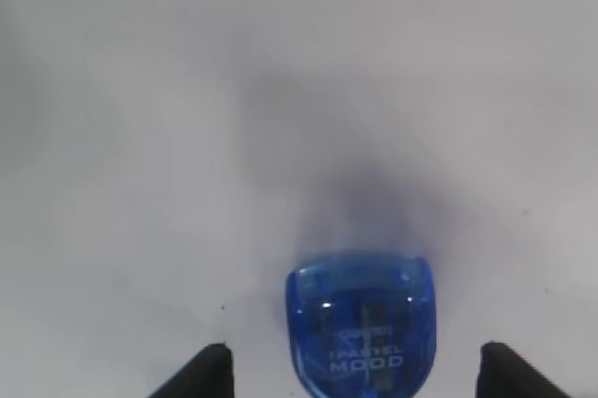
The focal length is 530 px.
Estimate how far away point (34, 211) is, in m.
0.13
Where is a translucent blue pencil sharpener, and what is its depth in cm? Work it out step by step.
Position in the image: (359, 307)
Edges: (290, 338), (435, 331)
Span in the image = √((435 - 290)² + (338 - 331)²) = 145 px
Actual span ≈ 3.4 cm
Depth = focal length · actual span / span in the image = 530 · 3.4 / 145 = 12.4 cm
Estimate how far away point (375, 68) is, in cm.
12.1
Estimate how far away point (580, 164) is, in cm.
13.2
